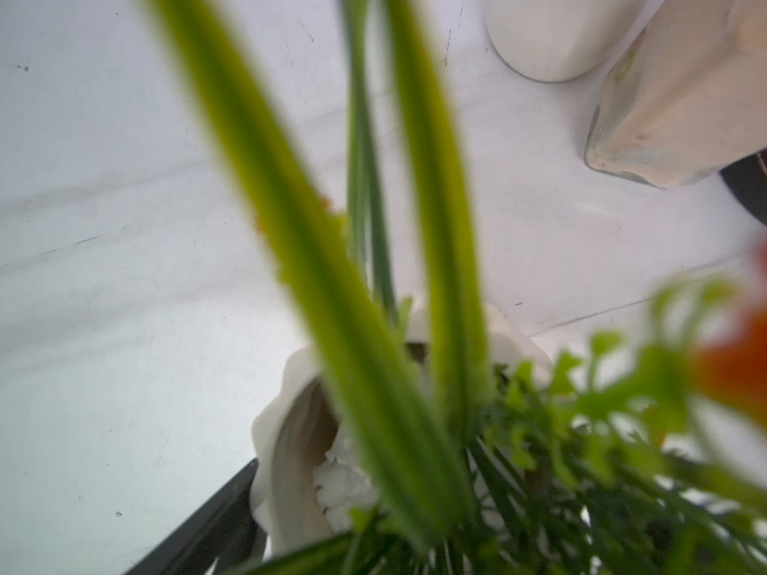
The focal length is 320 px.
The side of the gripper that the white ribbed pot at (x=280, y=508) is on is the left.
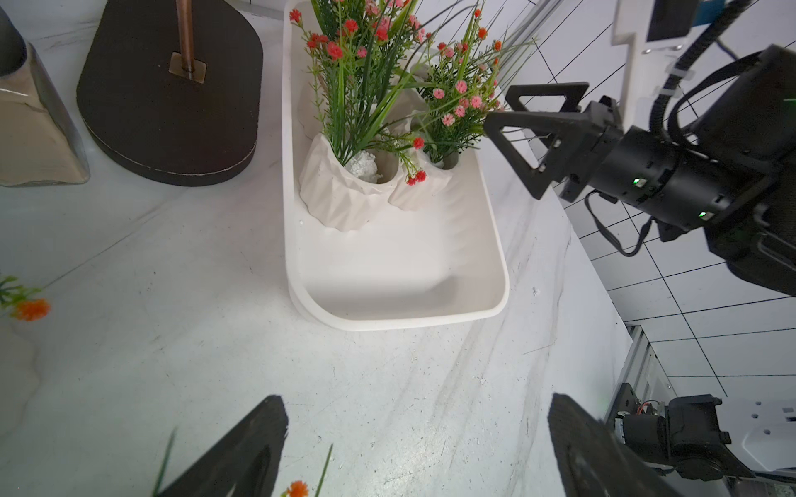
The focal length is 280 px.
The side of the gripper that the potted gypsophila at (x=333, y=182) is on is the left.
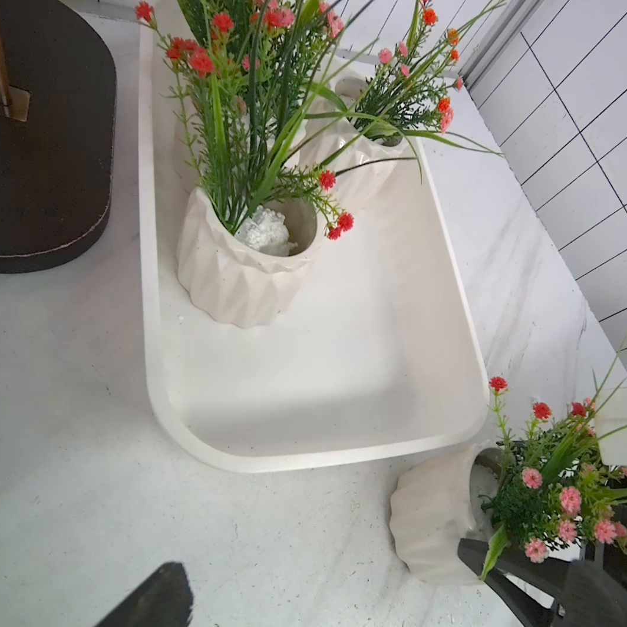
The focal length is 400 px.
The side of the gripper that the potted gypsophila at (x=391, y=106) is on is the right.
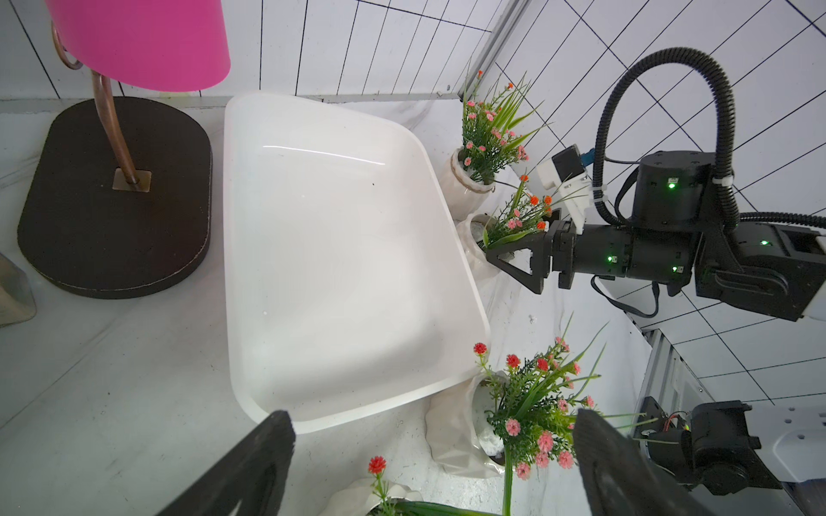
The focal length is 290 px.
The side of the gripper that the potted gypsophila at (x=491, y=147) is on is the right.
